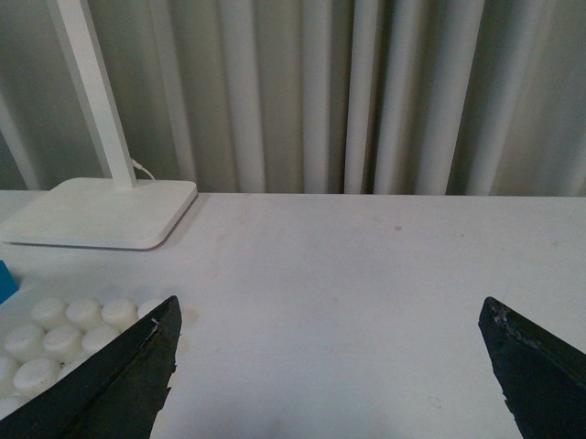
Depth of the pale curtain @ (366, 91) from the viewer (mm)?
Depth: 491 mm.
Depth of the point at (288, 67) from the viewer (mm)?
Depth: 515 mm.
Depth of the point at (543, 53) from the viewer (mm)?
Depth: 466 mm.
Depth of the point at (194, 350) from the viewer (mm)?
Depth: 305 mm.
Depth of the point at (187, 26) from the viewer (mm)?
Depth: 495 mm.
Depth of the point at (455, 164) from the viewer (mm)?
Depth: 561 mm.
the camera and the point at (256, 66) more than 200 mm apart?
Yes
